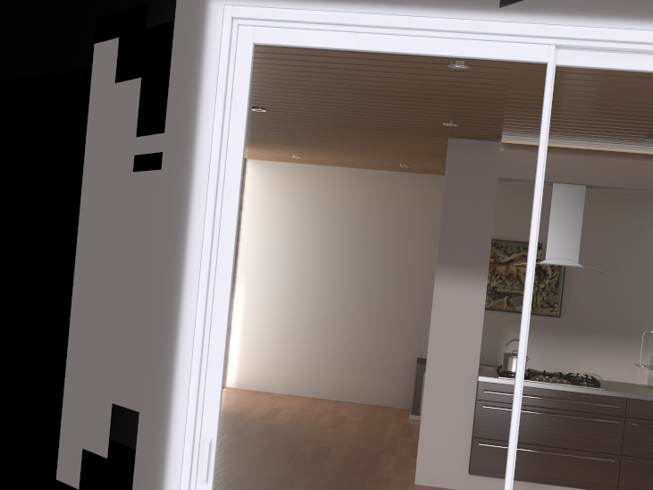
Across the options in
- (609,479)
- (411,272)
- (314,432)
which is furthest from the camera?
(411,272)

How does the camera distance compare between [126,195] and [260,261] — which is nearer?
[126,195]

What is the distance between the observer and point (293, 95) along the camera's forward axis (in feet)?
16.3

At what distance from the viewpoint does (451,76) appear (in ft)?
13.2

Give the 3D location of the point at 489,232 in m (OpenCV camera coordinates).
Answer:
(1.25, -0.10, 6.07)

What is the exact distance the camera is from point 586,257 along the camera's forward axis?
8.81 metres

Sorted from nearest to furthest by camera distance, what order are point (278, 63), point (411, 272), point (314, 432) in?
point (278, 63), point (314, 432), point (411, 272)

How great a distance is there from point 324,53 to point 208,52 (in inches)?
43.0

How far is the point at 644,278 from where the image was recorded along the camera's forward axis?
8.73 m

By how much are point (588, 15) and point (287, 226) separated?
677 centimetres

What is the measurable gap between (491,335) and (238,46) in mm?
6714

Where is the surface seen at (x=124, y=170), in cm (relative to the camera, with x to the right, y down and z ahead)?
(-72, -27, 286)

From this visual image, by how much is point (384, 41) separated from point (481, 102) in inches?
77.9

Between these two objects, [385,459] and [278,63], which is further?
[385,459]

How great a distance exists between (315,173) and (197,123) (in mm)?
6424

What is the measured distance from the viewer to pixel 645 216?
8.74 meters

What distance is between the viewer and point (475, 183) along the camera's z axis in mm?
6090

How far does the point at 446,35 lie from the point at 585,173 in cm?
361

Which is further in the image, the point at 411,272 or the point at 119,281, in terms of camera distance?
the point at 411,272

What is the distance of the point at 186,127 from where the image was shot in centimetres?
283

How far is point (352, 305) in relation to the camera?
916 cm

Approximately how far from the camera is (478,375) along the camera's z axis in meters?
6.03

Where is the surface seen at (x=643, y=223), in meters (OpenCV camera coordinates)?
(3.51, -0.23, 8.74)
